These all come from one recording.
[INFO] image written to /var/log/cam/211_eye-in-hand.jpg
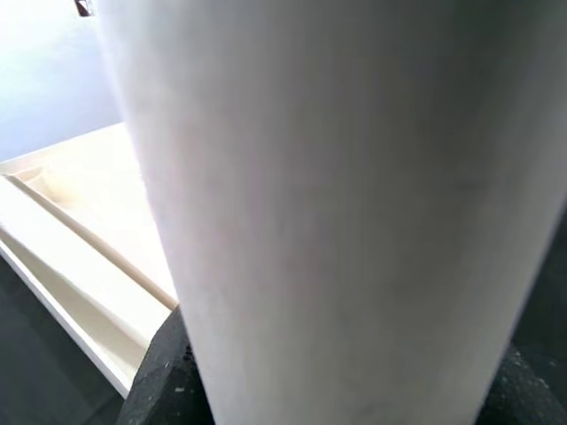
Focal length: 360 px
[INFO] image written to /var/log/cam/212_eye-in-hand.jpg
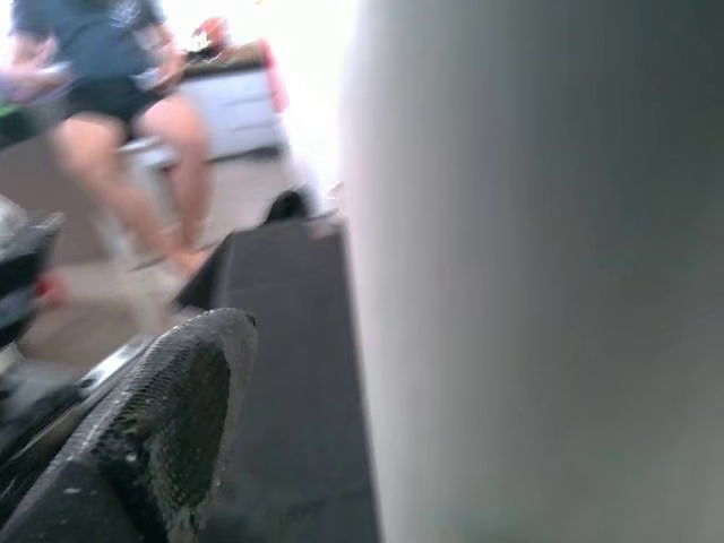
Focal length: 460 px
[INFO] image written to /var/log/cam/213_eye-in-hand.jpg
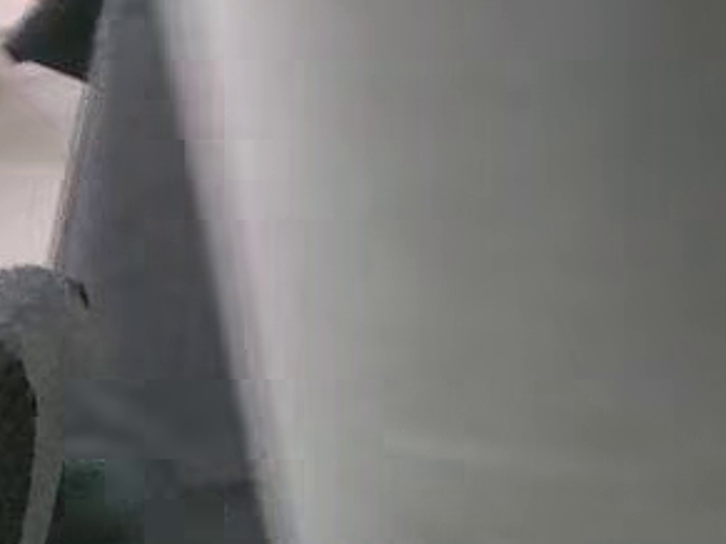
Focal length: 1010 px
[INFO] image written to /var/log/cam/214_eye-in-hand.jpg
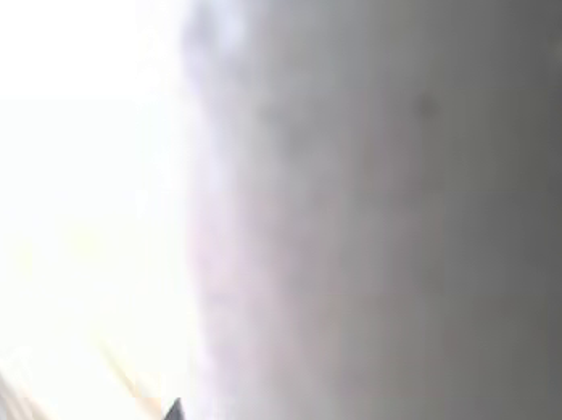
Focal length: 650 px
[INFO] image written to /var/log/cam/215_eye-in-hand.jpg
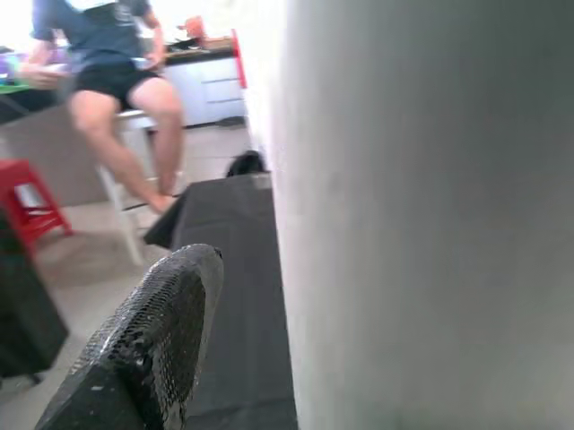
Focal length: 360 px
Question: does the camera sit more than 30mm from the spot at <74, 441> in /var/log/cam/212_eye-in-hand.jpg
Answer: Yes

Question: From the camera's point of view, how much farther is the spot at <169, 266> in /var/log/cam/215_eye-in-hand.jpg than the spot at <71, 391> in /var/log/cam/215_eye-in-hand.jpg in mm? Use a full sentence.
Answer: From the camera, the spot at <169, 266> in /var/log/cam/215_eye-in-hand.jpg is more distant than the spot at <71, 391> in /var/log/cam/215_eye-in-hand.jpg by 25mm.

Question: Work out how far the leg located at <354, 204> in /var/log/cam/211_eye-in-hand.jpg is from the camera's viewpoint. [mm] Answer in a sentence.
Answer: The distance from the camera to the leg located at <354, 204> in /var/log/cam/211_eye-in-hand.jpg comes out to 46mm.

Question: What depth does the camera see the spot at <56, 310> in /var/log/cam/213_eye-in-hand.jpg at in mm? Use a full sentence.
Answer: The spot at <56, 310> in /var/log/cam/213_eye-in-hand.jpg has a depth from the camera of 89mm.

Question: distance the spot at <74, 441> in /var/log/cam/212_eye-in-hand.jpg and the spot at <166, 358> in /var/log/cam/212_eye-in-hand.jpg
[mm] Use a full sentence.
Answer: The distance separating the spot at <74, 441> in /var/log/cam/212_eye-in-hand.jpg and the spot at <166, 358> in /var/log/cam/212_eye-in-hand.jpg is roughly 17mm.

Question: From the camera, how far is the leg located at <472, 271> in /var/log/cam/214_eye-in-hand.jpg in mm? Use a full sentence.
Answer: In camera coordinates, the leg located at <472, 271> in /var/log/cam/214_eye-in-hand.jpg has a depth of 45mm.

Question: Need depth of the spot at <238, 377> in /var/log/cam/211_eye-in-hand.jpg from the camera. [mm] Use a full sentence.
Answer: The spot at <238, 377> in /var/log/cam/211_eye-in-hand.jpg lies at roughly 62mm from the camera.

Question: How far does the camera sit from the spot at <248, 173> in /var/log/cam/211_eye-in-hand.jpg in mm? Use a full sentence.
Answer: The camera is separated from the spot at <248, 173> in /var/log/cam/211_eye-in-hand.jpg by 47mm.

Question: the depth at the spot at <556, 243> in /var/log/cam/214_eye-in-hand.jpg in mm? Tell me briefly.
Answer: The spot at <556, 243> in /var/log/cam/214_eye-in-hand.jpg is at a depth of 44mm.

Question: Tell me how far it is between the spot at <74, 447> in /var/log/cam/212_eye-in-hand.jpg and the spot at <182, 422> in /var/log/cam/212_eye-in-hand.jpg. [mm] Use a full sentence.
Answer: Taking depth into account, the spot at <74, 447> in /var/log/cam/212_eye-in-hand.jpg and the spot at <182, 422> in /var/log/cam/212_eye-in-hand.jpg are 14mm apart.

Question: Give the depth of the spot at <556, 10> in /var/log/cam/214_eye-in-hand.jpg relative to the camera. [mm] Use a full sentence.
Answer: Looking through the camera, the spot at <556, 10> in /var/log/cam/214_eye-in-hand.jpg is about 41mm away.

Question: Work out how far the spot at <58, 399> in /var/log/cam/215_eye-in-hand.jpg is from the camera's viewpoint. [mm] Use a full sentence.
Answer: The spot at <58, 399> in /var/log/cam/215_eye-in-hand.jpg lies at roughly 59mm from the camera.

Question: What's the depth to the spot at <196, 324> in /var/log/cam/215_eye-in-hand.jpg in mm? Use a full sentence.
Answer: The camera sees the spot at <196, 324> in /var/log/cam/215_eye-in-hand.jpg at a depth of 78mm.

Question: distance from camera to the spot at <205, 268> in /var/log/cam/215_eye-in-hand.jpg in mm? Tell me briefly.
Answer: The depth of the spot at <205, 268> in /var/log/cam/215_eye-in-hand.jpg is 84mm.

